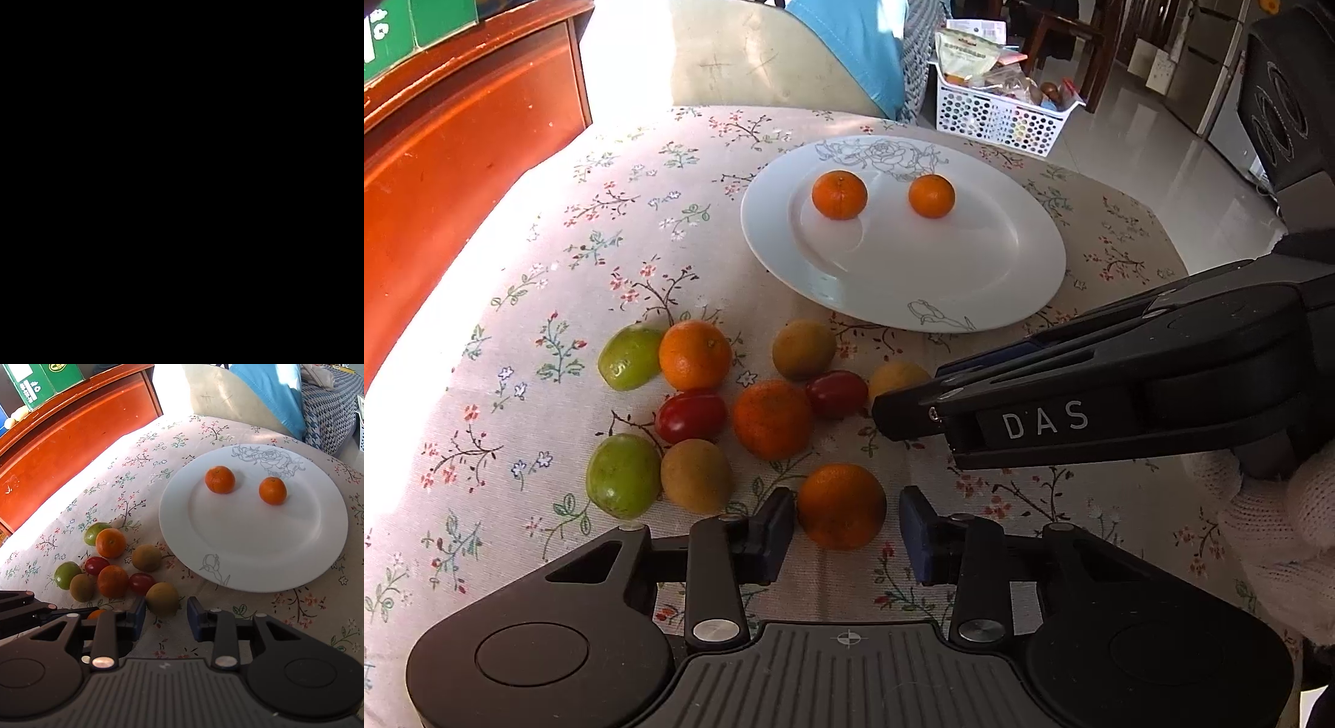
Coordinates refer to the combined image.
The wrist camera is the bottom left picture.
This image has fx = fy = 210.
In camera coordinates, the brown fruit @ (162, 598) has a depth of 0.151 m.
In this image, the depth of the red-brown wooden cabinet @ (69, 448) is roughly 0.335 m.
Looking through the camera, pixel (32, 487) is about 0.322 m away.
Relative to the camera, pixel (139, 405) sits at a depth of 0.379 m.
